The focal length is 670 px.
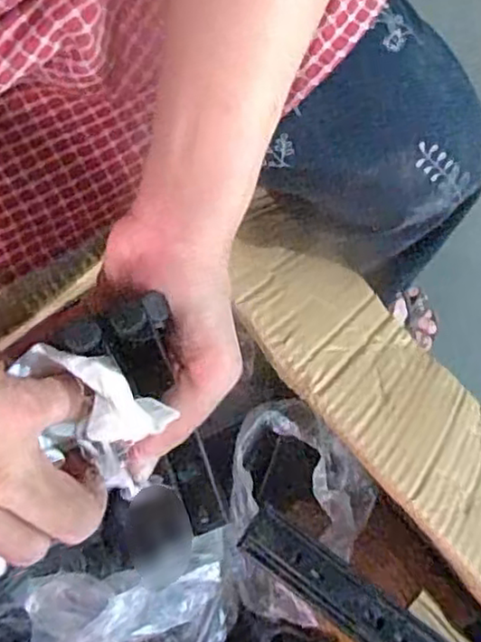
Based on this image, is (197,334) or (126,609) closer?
(197,334)

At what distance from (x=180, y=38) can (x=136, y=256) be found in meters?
0.11

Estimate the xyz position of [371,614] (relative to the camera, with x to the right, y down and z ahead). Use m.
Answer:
(0.083, 0.186, 0.444)

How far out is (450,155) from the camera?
0.40 meters

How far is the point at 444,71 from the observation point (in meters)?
0.39

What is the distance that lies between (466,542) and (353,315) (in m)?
0.18

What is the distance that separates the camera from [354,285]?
57.3cm

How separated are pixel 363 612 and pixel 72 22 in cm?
38.7

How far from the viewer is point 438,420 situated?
520mm

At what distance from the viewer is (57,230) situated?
40.3 cm

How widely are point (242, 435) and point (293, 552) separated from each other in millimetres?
82

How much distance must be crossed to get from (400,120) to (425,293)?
1.787ft

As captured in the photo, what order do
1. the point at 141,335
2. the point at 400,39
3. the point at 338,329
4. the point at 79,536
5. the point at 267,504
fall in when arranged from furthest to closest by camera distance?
the point at 338,329, the point at 267,504, the point at 400,39, the point at 141,335, the point at 79,536

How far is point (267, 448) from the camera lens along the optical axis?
0.47 metres

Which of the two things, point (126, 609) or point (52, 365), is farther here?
point (126, 609)

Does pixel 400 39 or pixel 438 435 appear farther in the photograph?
pixel 438 435

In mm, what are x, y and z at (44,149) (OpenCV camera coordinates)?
(-116, -102, 396)

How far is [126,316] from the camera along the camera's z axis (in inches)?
13.31

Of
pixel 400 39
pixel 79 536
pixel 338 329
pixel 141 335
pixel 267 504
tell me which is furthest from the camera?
pixel 338 329

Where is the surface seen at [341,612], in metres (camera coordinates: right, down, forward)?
(0.065, 0.185, 0.446)

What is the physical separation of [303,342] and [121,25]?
236 mm

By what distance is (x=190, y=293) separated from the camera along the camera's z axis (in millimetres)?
321

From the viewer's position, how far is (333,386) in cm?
46.9
